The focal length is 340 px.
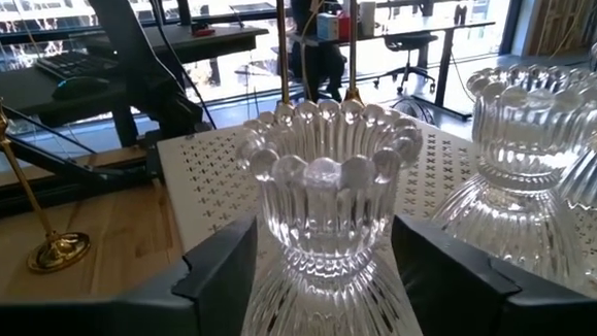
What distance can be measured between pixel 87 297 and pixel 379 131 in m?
0.377

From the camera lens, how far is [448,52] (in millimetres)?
3059

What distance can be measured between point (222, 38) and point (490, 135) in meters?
1.097

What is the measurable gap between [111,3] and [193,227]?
39.9 centimetres

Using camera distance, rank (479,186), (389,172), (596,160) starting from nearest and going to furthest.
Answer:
(389,172) < (479,186) < (596,160)

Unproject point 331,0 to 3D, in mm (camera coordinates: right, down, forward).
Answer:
(254, -1288, 2558)

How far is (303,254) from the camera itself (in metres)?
0.102

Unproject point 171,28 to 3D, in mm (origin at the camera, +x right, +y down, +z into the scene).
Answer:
(-499, -550, 1308)

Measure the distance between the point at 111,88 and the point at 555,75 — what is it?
0.966 meters

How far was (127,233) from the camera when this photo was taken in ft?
1.439

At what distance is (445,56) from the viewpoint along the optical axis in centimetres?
309.2

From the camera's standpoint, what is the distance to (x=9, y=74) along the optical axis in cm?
105.7

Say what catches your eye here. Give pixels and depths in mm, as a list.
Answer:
- tall gold candlestick [29, 191]: 367 mm

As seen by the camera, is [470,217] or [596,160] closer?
[470,217]

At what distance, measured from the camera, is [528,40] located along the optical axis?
14.963 ft

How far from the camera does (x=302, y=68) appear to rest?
2.585 meters

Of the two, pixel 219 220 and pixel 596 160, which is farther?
pixel 219 220

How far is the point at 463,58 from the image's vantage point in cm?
414.9
